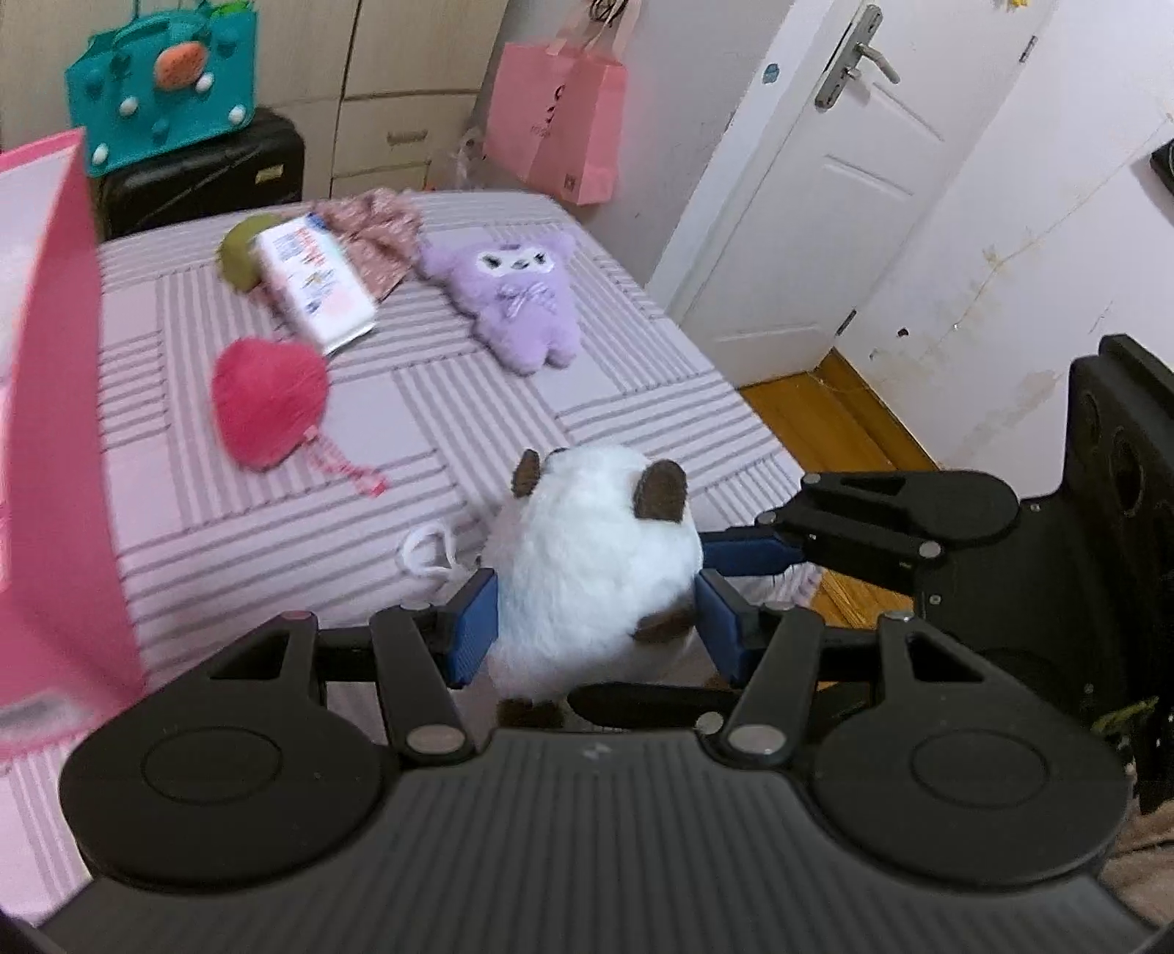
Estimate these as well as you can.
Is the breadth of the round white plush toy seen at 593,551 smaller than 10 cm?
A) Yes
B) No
A) Yes
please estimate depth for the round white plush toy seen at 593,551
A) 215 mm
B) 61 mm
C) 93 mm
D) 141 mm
D) 141 mm
